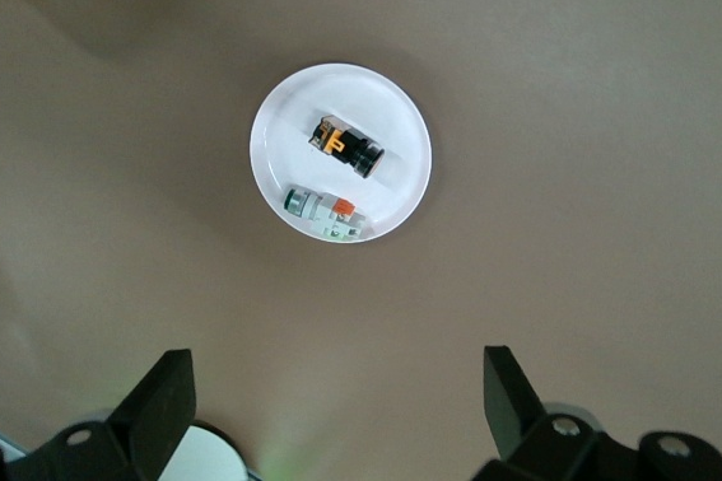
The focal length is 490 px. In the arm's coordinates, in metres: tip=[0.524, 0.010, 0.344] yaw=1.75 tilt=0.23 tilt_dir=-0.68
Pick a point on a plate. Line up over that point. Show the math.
Plate: pixel (352, 93)
Where the gripper would land: (414, 148)
Error right in the picture ≈ -0.061 m
Error up in the picture ≈ 0.055 m
Picture right, in the arm's axes = (cos(yaw), sin(yaw)) = (cos(1.75), sin(1.75)) = (-0.178, 0.984)
Picture up, in the arm's axes = (-sin(yaw), cos(yaw)) = (-0.984, -0.178)
Move = error right × picture right + error up × picture up = -0.061 × (-0.178, 0.984) + 0.055 × (-0.984, -0.178) = (-0.043, -0.070) m
Goal = tip + move = (0.524, 0.010) + (-0.043, -0.070) = (0.481, -0.060) m
Distance to move = √((-0.043)² + (-0.070)²) = 0.082 m
Lined up before moving (within 0.02 m)? 0.082 ≥ 0.02, so no
